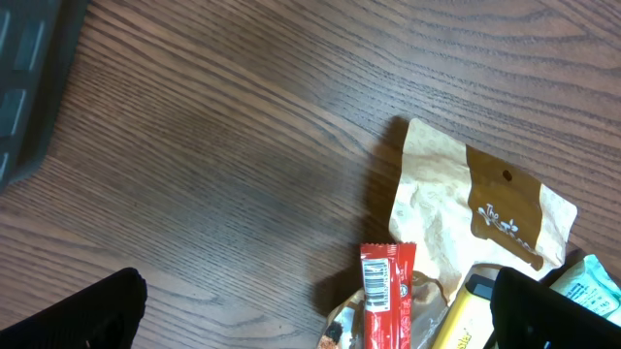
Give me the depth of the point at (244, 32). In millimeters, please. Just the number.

199

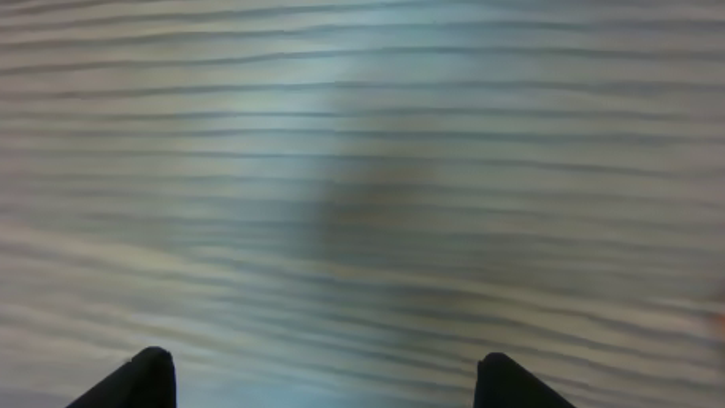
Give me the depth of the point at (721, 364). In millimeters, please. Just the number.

198

